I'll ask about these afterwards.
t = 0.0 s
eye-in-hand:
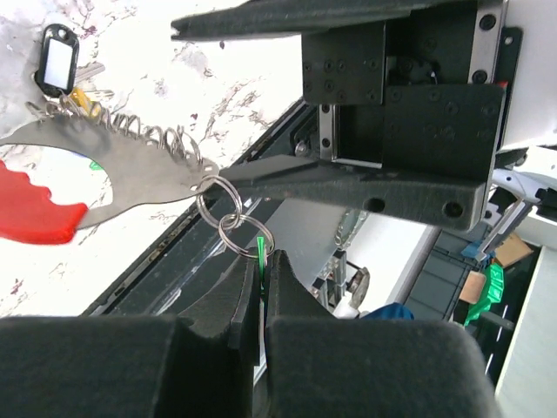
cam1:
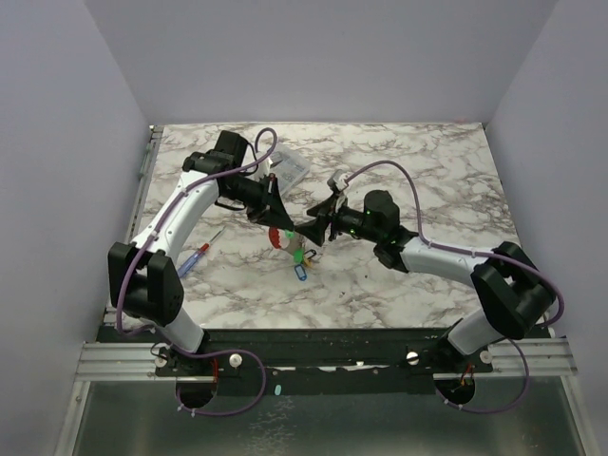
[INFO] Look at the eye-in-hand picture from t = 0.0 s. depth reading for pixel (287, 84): 478 millimetres
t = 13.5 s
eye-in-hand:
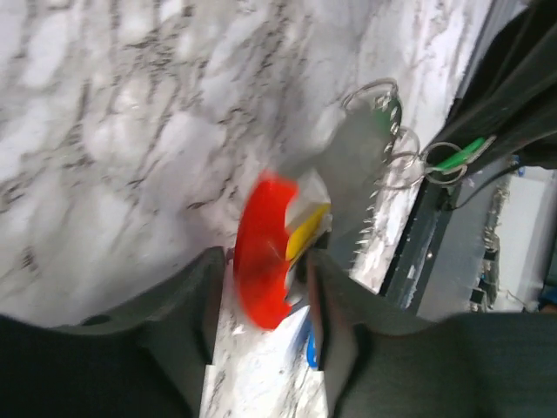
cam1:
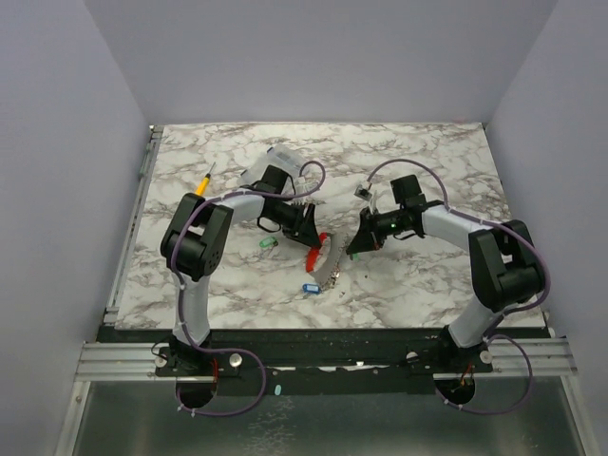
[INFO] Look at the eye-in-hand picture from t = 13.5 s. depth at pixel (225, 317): 179 millimetres
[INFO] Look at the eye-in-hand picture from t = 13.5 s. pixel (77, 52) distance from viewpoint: 105 millimetres
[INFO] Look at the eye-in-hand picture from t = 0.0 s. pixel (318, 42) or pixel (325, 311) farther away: Pixel (318, 42)
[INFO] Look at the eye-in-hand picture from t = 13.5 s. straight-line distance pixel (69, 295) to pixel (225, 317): 81 millimetres
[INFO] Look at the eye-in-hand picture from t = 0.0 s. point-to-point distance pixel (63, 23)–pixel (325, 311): 269 millimetres
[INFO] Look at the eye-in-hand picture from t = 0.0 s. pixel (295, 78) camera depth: 486 millimetres
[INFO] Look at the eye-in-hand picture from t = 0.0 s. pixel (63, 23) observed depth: 232 millimetres
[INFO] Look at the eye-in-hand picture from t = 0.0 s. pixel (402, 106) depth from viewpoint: 155 millimetres
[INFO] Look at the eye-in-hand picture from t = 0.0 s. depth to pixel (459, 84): 139 millimetres
